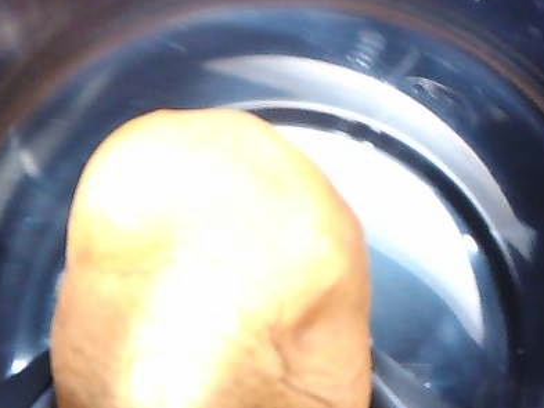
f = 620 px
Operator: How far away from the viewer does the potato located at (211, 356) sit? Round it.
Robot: It's 8 cm away.
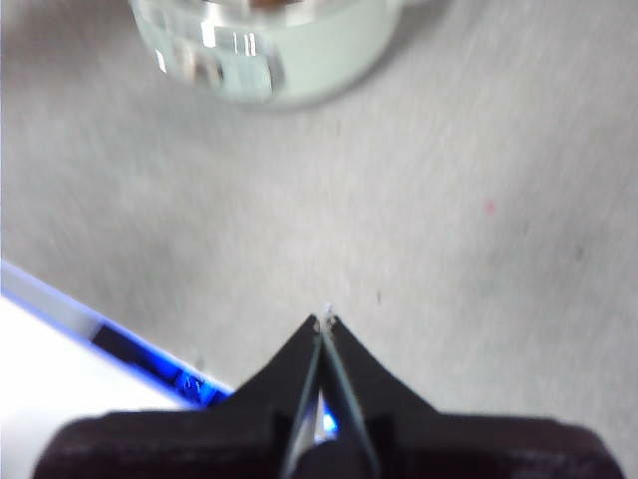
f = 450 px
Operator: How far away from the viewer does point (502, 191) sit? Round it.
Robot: It's 42 cm away.
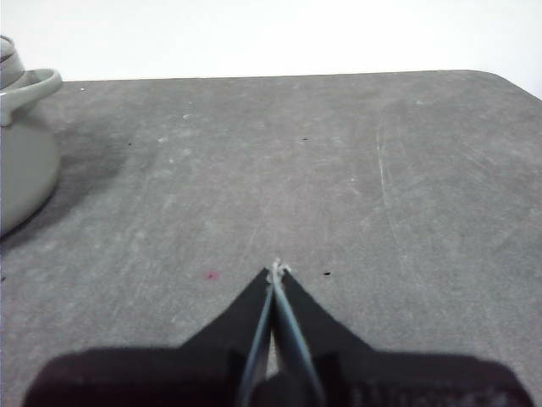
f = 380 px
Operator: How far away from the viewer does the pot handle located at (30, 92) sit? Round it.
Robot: It's 30 cm away.
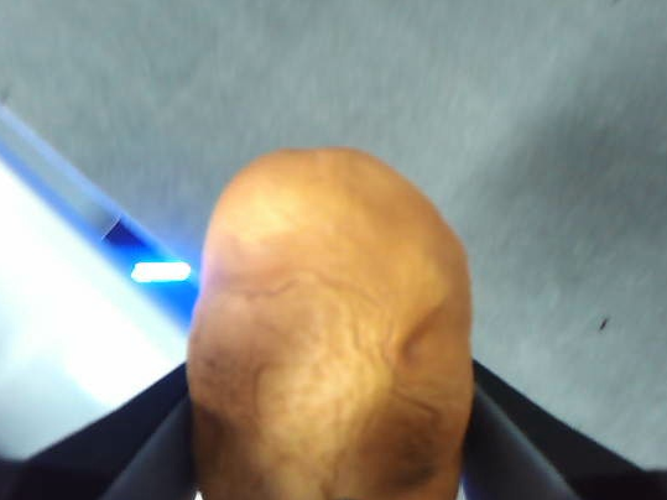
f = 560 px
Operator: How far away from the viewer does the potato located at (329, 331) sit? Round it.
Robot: It's 9 cm away.
